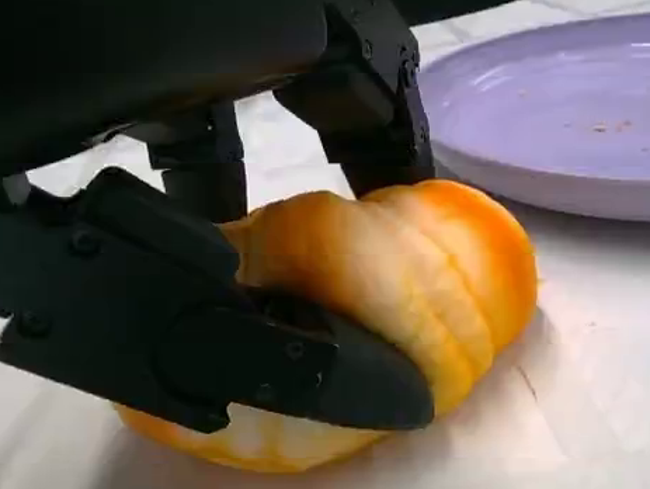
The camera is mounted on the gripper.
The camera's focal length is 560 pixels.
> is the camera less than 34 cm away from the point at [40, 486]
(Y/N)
Y
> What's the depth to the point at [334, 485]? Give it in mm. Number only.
124
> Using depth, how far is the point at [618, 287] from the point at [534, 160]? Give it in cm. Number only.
7.7
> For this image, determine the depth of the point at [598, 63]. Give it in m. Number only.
0.284
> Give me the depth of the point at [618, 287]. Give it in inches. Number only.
6.2
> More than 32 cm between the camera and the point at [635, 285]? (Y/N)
N
